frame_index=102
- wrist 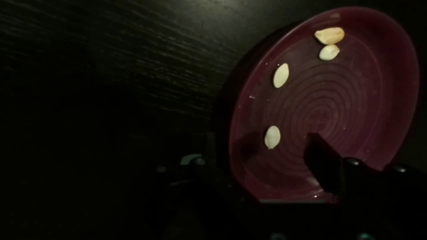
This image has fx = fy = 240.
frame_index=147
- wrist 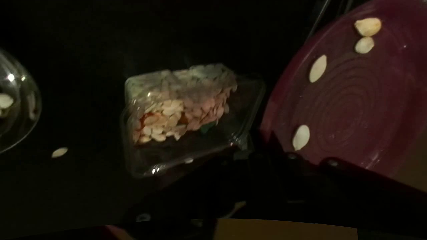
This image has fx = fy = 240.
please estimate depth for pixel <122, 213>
0.497 m

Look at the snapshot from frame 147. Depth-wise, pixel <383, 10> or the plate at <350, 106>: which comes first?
pixel <383, 10>

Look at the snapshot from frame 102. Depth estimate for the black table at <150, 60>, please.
0.155 m

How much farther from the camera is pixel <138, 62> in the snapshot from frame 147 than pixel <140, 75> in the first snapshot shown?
0.121 m

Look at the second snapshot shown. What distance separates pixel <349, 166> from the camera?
0.117 m

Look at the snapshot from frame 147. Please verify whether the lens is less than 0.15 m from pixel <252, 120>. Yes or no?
no

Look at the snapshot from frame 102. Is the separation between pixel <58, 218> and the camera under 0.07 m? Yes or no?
no

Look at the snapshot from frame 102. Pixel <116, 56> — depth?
0.148 m

